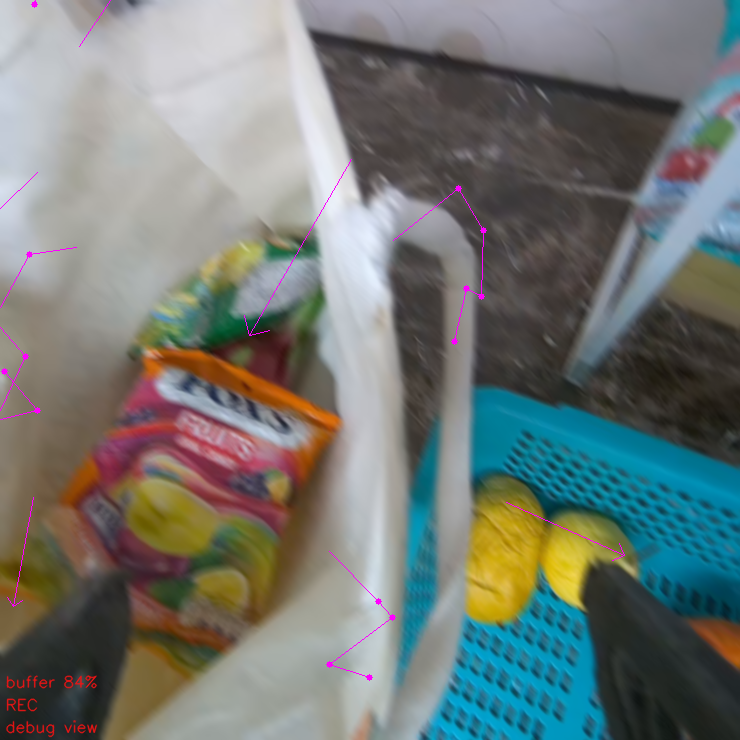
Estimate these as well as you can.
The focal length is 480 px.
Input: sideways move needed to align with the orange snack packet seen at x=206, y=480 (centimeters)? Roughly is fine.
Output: left: 8
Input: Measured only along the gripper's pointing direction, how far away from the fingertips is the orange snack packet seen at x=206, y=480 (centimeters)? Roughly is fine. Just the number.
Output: 14
